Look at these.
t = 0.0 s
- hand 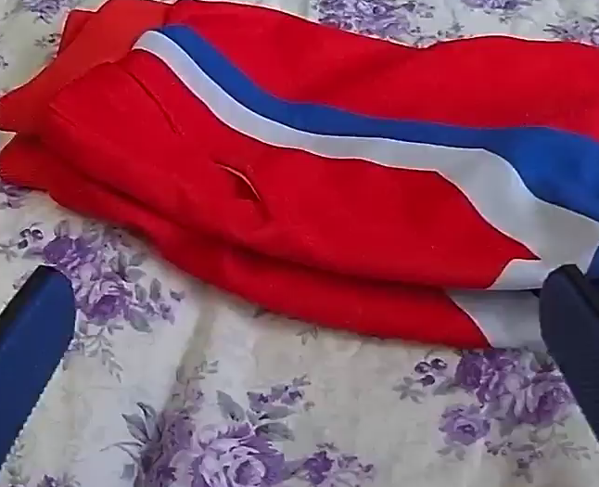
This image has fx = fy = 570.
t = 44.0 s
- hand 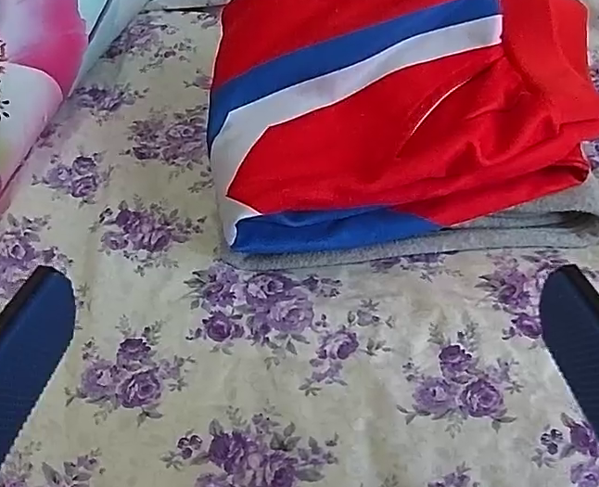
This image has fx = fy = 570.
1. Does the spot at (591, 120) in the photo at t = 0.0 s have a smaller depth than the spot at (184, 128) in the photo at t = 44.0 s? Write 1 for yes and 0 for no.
1
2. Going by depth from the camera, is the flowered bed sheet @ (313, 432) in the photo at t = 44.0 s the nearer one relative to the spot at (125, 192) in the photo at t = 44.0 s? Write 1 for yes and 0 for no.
1
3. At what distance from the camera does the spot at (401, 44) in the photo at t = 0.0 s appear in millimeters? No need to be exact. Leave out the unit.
316
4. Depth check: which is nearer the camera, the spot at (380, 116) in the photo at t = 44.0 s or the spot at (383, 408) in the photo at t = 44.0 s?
spot at (383, 408) in the photo at t = 44.0 s
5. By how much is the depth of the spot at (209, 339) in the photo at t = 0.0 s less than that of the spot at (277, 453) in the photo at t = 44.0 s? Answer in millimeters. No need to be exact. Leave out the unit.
48
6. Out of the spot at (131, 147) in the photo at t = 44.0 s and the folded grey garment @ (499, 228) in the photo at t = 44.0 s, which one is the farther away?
spot at (131, 147) in the photo at t = 44.0 s
